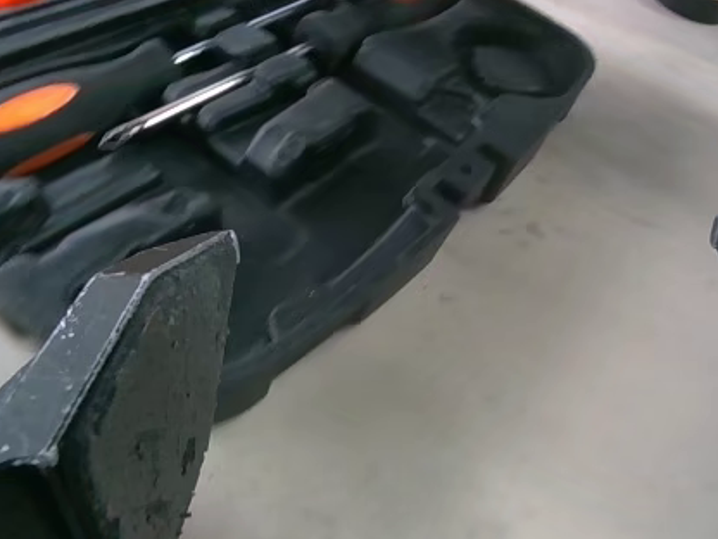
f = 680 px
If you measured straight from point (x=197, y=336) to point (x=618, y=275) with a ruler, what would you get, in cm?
The distance is about 18.2cm.
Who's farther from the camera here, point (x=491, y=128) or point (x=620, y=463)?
Point (x=491, y=128), I'd say.
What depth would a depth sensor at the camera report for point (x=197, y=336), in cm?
Its depth is about 8.8cm.
